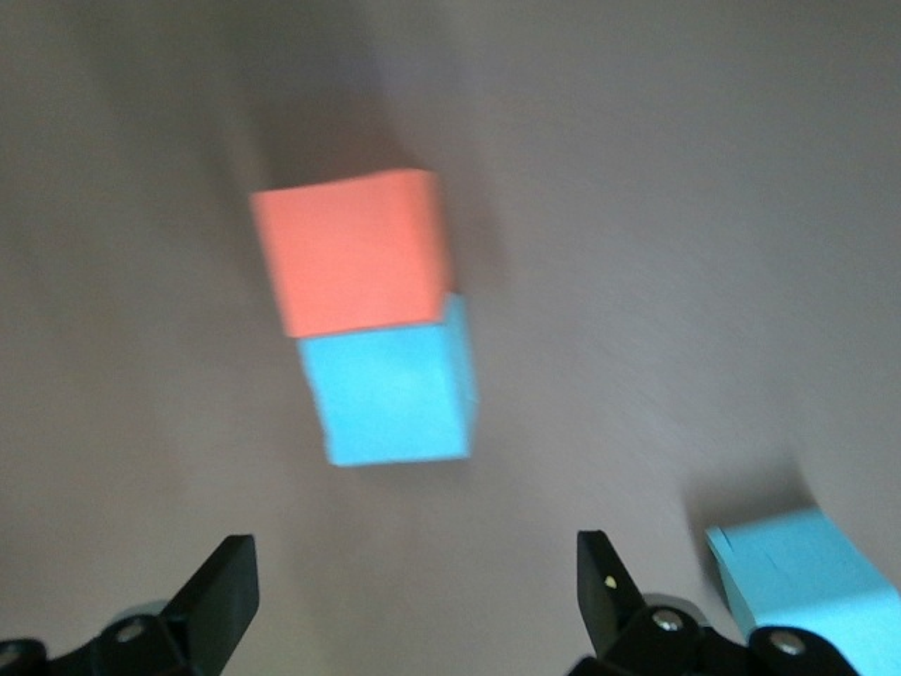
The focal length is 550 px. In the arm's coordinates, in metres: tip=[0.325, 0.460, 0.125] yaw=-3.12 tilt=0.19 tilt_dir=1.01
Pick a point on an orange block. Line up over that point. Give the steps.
Orange block: pixel (355, 249)
Spot straight below the gripper: (442, 440)
Gap right in the picture ≈ -0.033 m
Gap up in the picture ≈ 0.079 m
Picture right, in the arm's axes = (cos(yaw), sin(yaw)) = (cos(-3.12), sin(-3.12)) = (-1.000, -0.022)
Picture up, in the arm's axes = (-sin(yaw), cos(yaw)) = (0.022, -1.000)
Move = gap right · picture right + gap up · picture up = -0.033 · (-1.000, -0.022) + 0.079 · (0.022, -1.000) = (0.035, -0.078) m
New position = tip + move = (0.325, 0.460) + (0.035, -0.078) = (0.360, 0.382) m
Length of the move = √(0.035² + (-0.078)²) = 0.085 m
Already lined up (within 0.02 m)? 0.085 ≥ 0.02, so no
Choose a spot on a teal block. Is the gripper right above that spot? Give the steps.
Teal block: pixel (396, 397)
Spot straight below the gripper: (442, 440)
Gap right in the picture ≈ -0.019 m
Gap up in the picture ≈ 0.018 m
Picture right, in the arm's axes = (cos(yaw), sin(yaw)) = (cos(-3.12), sin(-3.12)) = (-1.000, -0.022)
Picture up, in the arm's axes = (-sin(yaw), cos(yaw)) = (0.022, -1.000)
Move = gap right · picture right + gap up · picture up = -0.019 · (-1.000, -0.022) + 0.018 · (0.022, -1.000) = (0.019, -0.018) m
New position = tip + move = (0.325, 0.460) + (0.019, -0.018) = (0.344, 0.442) m
Length of the move = √(0.019² + (-0.018)²) = 0.026 m
Lined up (within 0.02 m)? 0.026 ≥ 0.02, so no
